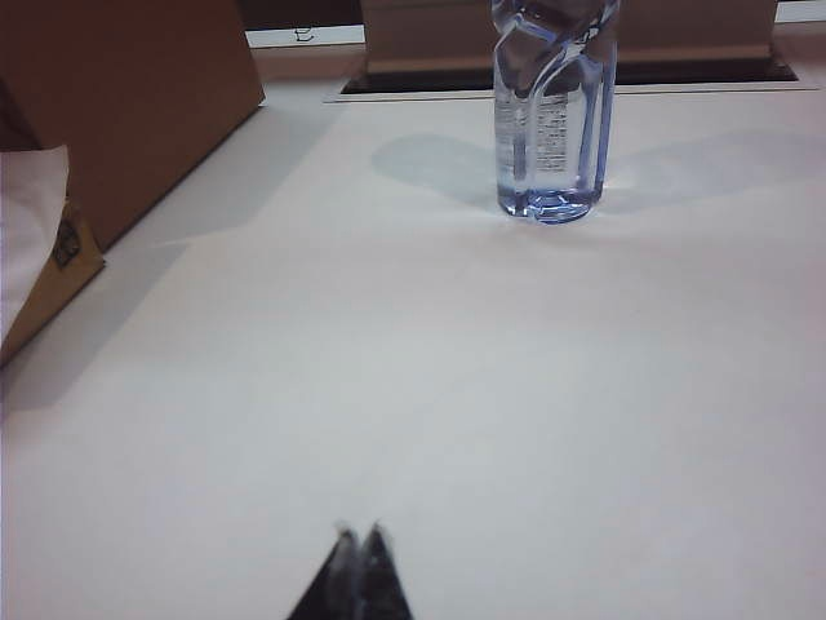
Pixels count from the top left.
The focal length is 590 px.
1. Is the bottle @ (555, 57) closer to the image's left edge than to its right edge?
no
2. If the bottle @ (555, 57) is the target, is a rightward correction in the camera view the wrong move?
no
3. To drop the box @ (138, 84) out of the shot soonest, which way should the camera pan, left or right?
right
